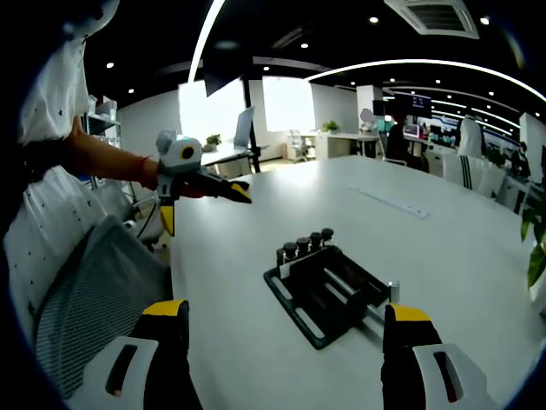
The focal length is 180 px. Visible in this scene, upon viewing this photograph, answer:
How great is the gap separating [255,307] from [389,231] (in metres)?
0.318

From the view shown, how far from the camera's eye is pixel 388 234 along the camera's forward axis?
0.335m

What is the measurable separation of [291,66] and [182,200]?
5270 mm

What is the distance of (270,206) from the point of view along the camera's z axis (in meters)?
0.529

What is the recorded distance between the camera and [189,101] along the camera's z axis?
3400mm

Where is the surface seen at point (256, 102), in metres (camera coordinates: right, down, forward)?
(-0.454, -2.687, 4.261)

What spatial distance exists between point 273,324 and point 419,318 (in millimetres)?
184

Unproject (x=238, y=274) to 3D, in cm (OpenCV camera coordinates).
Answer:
(-5.9, 11.5, 29.1)

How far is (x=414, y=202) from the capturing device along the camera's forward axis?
0.458m

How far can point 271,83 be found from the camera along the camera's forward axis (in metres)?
4.239

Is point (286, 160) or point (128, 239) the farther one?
point (286, 160)

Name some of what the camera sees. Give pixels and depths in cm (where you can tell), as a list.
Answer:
- vials [303,244]: 24.7 cm
- mesh chair [91,291]

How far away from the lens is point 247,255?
335 millimetres

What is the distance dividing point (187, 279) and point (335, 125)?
478.2 centimetres

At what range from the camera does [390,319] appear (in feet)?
0.235

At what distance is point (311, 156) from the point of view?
4666 mm

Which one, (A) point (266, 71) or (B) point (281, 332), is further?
(A) point (266, 71)

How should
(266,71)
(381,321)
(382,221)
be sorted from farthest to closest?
(266,71) → (382,221) → (381,321)
